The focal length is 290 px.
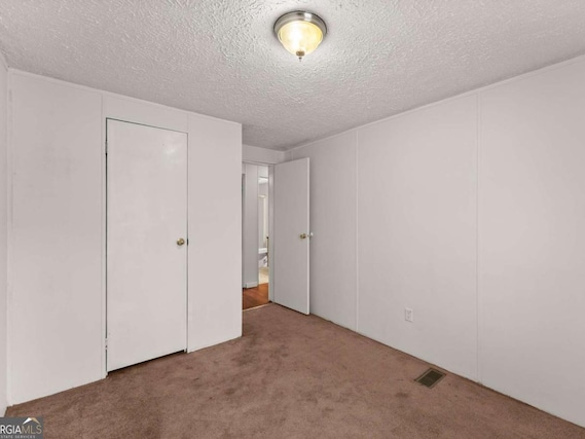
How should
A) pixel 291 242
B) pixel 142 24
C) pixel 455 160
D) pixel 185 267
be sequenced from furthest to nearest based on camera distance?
pixel 291 242
pixel 185 267
pixel 455 160
pixel 142 24

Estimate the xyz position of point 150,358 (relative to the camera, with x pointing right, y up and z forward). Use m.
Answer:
(-1.28, -1.26, 2.65)

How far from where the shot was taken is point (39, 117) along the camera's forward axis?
219 centimetres

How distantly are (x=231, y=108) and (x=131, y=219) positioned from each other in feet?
4.44

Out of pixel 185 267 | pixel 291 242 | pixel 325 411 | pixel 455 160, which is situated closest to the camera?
pixel 325 411

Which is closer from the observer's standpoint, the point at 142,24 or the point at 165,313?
the point at 142,24

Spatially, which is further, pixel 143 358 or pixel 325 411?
pixel 143 358

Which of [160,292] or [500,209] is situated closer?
[500,209]

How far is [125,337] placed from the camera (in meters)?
2.53

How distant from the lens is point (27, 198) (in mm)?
2142

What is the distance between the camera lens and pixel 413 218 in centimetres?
270

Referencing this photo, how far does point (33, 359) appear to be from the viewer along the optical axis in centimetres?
216

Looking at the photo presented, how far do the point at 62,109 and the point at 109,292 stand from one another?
1.48m

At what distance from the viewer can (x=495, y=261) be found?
2.14 meters

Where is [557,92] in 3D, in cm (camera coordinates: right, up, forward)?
(179, 86, 183)

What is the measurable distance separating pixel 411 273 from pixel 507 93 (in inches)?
66.1

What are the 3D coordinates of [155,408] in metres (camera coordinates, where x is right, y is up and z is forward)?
(-0.94, -1.31, 2.02)

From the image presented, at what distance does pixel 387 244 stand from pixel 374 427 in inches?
64.3

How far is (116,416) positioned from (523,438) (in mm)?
2572

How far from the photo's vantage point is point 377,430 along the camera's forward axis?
176cm

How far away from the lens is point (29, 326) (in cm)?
215

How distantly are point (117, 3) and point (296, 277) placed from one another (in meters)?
3.27

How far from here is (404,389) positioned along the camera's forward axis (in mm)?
2166
